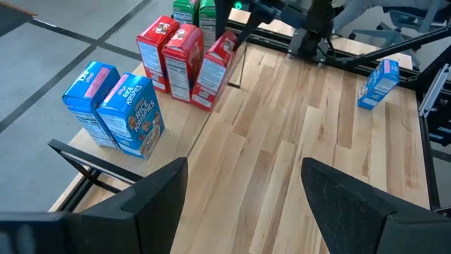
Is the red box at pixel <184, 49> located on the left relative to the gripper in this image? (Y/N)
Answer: Y
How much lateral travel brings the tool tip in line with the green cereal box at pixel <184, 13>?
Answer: 9.4 cm left
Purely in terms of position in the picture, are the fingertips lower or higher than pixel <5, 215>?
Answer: higher
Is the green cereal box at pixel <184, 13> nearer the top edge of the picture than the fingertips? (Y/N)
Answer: Y
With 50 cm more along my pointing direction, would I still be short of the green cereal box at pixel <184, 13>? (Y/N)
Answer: N
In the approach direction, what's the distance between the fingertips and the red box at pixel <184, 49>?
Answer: 27.7 cm
